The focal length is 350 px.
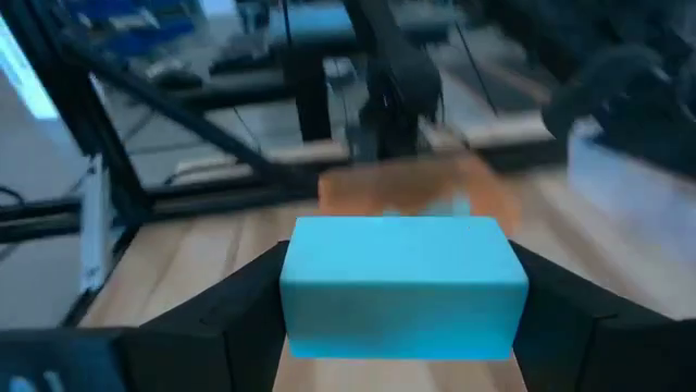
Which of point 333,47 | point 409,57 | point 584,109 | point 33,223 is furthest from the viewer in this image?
point 333,47

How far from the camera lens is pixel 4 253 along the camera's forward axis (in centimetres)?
44.0

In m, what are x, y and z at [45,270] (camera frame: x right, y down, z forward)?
(-0.361, 0.084, 0.411)

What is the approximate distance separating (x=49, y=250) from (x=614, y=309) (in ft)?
1.88

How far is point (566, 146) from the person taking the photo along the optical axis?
0.52 m

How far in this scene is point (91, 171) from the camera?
409 mm

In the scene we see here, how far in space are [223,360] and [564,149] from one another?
57.0 centimetres

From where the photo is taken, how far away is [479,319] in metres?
0.08

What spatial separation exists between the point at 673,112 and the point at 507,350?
0.20 metres

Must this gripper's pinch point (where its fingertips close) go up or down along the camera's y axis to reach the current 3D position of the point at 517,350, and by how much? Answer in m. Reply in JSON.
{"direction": "down", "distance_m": 0.018}

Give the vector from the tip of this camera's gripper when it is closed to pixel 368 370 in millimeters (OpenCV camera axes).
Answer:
(3, 118, 170)

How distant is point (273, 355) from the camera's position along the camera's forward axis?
0.09m

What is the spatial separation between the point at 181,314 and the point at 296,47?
2.384 feet

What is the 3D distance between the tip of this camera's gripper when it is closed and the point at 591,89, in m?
0.16

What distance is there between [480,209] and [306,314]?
0.31 metres

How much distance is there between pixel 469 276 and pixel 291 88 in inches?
29.07

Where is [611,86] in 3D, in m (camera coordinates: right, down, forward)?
(0.134, -0.058, 0.180)

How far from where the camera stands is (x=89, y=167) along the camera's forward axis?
1.327ft

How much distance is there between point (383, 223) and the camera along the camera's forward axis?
96 mm

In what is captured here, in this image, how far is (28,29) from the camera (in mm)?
323

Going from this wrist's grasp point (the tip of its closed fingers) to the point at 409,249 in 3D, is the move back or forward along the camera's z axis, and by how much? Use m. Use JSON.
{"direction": "back", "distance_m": 0.022}

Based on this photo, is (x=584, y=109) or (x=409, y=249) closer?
(x=409, y=249)

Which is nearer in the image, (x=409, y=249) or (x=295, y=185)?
(x=409, y=249)

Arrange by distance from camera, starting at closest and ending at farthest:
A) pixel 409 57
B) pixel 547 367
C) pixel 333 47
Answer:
pixel 547 367 < pixel 409 57 < pixel 333 47

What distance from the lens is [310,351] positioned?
0.09 m

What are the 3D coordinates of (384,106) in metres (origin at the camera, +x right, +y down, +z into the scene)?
(0.039, -0.110, 0.420)

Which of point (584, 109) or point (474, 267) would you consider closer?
point (474, 267)
